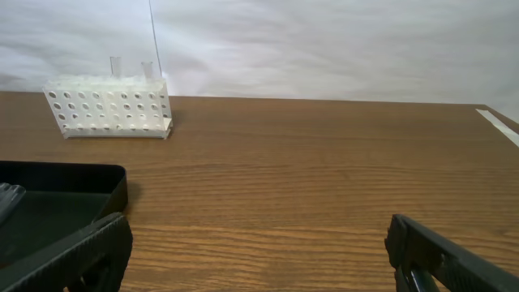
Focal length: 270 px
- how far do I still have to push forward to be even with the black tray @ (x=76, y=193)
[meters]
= 0.167
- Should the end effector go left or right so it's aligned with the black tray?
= left
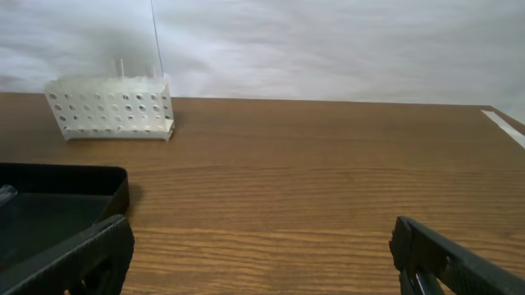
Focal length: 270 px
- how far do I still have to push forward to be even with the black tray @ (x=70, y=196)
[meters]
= 0.165
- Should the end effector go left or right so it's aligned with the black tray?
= left
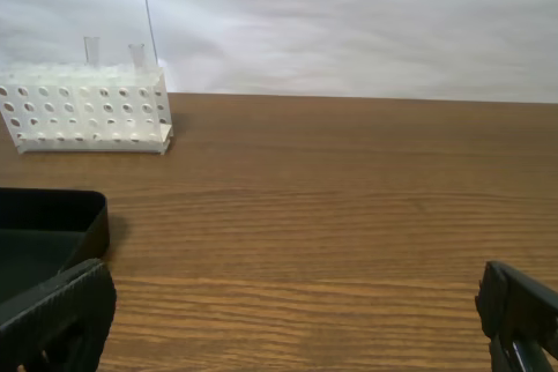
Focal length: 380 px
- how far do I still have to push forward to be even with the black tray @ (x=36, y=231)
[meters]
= 0.167
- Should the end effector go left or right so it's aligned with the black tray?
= left
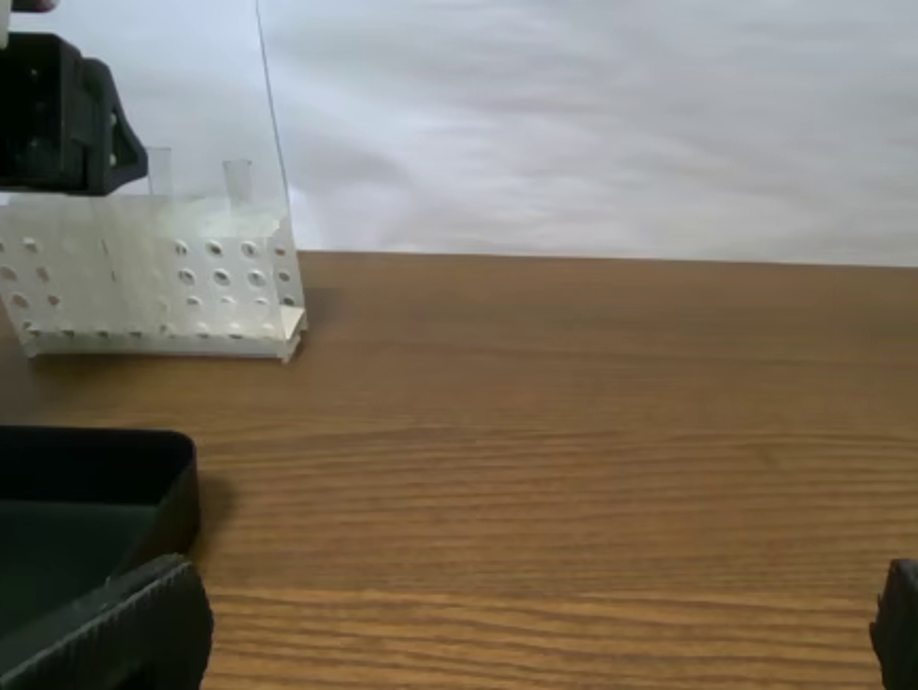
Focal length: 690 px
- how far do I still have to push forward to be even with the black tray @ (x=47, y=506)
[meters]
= 0.165
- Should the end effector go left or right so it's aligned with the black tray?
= left
